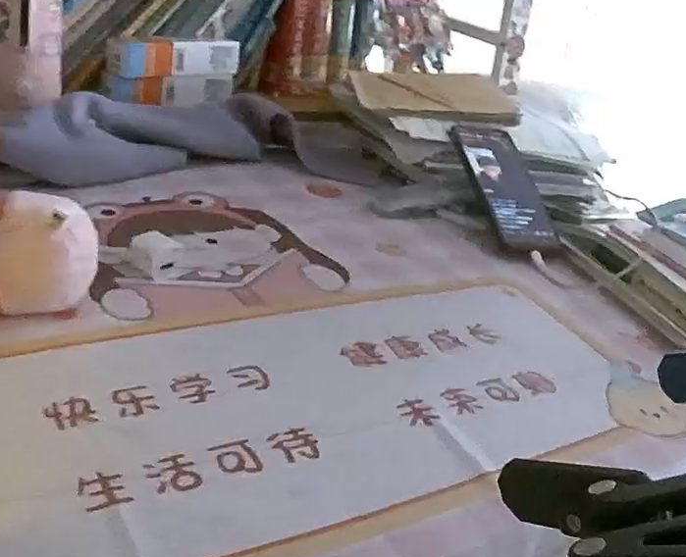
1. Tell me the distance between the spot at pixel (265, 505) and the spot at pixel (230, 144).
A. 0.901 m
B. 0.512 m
B.
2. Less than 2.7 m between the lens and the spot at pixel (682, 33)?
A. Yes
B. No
A.
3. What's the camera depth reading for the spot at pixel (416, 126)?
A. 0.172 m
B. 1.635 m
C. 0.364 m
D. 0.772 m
D.
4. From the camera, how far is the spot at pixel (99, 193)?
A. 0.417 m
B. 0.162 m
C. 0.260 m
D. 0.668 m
D.
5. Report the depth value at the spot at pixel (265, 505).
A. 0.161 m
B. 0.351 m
B.
